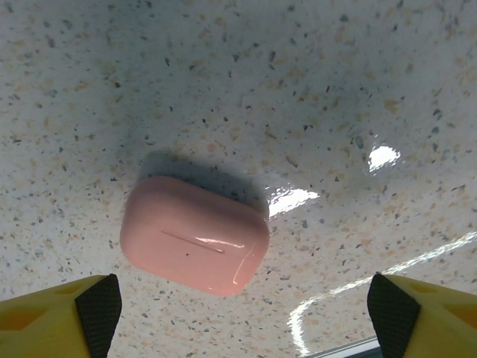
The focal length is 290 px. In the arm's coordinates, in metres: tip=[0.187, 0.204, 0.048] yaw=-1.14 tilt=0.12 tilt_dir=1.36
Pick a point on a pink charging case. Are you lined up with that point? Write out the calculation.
Pink charging case: pixel (186, 234)
Where the gripper would land: (249, 247)
Error right in the picture ≈ -0.024 m
Error up in the picture ≈ 0.005 m
Picture right, in the arm's axes = (cos(yaw), sin(yaw)) = (cos(-1.14), sin(-1.14)) = (0.418, -0.909)
Picture up, in the arm's axes = (-sin(yaw), cos(yaw)) = (0.909, 0.418)
Move = error right × picture right + error up × picture up = -0.024 × (0.418, -0.909) + 0.005 × (0.909, 0.418) = (-0.005, 0.024) m
Target = tip + move = (0.187, 0.204) + (-0.005, 0.024) = (0.182, 0.228) m
Length of the move = √((-0.005)² + 0.024²) = 0.025 m
Lined up (within 0.02 m)? 0.025 ≥ 0.02, so no
